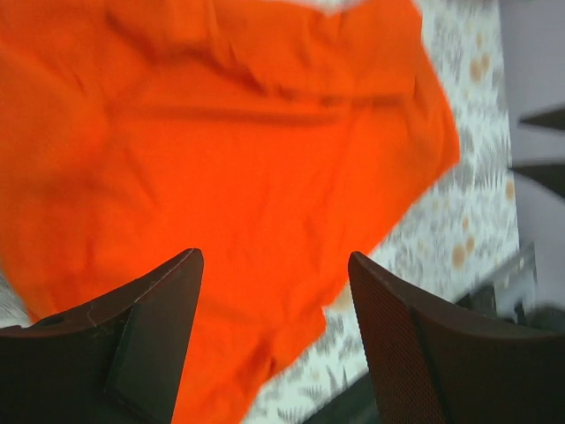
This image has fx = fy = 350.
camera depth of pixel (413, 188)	466 millimeters.
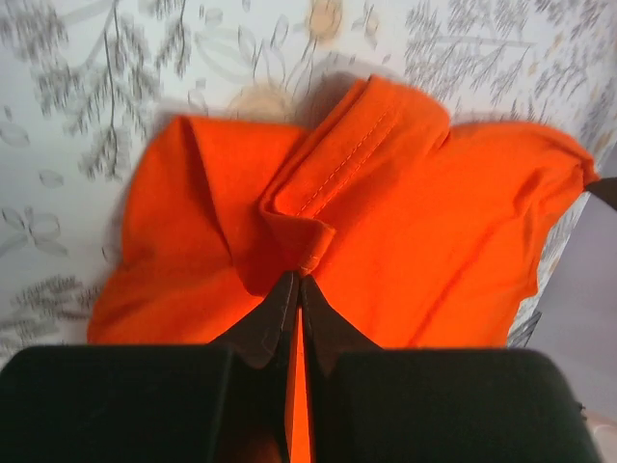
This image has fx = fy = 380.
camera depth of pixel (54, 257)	124 millimeters.
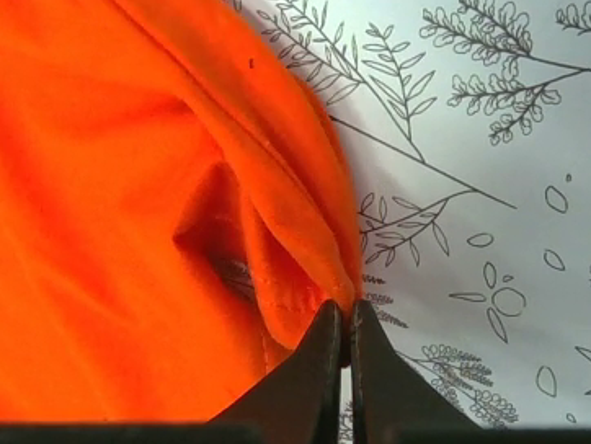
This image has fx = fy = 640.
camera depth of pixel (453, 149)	150 millimeters.
